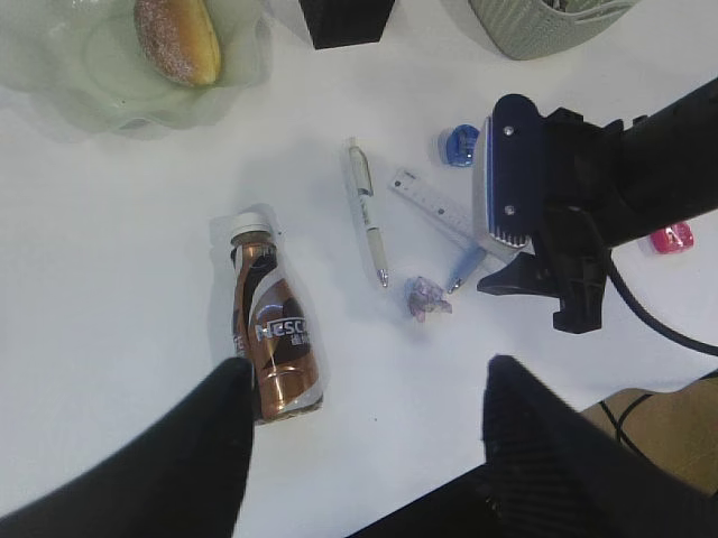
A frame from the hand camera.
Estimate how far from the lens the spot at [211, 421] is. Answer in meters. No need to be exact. I'd say 0.09 meters.
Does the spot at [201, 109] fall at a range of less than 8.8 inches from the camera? no
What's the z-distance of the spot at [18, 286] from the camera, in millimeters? 430 millimeters from the camera.
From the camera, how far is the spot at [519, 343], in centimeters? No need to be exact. Its depth is about 52 centimeters.
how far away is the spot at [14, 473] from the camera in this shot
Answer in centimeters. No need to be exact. Approximately 39 centimeters.
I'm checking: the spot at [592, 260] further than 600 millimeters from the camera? no
